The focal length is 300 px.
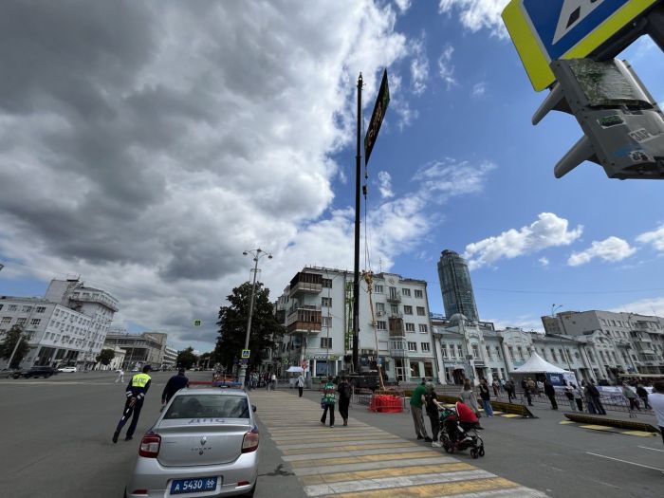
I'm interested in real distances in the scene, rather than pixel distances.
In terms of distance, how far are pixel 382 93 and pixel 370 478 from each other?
17020mm

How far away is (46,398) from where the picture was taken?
15.9 metres

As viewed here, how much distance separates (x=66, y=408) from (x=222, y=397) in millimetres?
12782

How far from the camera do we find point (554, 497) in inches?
201

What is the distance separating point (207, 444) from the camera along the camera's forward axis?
423cm

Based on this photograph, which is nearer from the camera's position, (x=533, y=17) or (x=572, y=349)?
(x=533, y=17)

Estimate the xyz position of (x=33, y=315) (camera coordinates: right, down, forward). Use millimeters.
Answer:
(-70557, 15704, 71438)

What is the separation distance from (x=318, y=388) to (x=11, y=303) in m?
83.7

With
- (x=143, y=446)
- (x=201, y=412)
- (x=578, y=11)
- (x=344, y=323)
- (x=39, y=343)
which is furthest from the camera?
(x=39, y=343)

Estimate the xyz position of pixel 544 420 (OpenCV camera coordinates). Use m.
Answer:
(9.42, 7.63, 13.42)

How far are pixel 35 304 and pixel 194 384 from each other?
81.2 meters

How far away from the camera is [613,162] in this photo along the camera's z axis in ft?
5.90

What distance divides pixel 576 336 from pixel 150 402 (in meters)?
81.4

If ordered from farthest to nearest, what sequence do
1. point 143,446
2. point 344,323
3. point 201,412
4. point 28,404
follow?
point 344,323 > point 28,404 > point 201,412 > point 143,446

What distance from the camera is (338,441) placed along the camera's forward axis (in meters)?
8.80

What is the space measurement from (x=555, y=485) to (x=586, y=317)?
286ft

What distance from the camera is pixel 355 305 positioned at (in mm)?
23469

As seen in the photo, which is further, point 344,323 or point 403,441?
point 344,323

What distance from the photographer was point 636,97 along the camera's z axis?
188 cm

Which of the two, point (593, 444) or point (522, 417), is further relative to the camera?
point (522, 417)

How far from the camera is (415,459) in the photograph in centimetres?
716

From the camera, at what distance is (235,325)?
116 feet

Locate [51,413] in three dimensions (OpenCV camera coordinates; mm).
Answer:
(-10875, 6367, 11719)
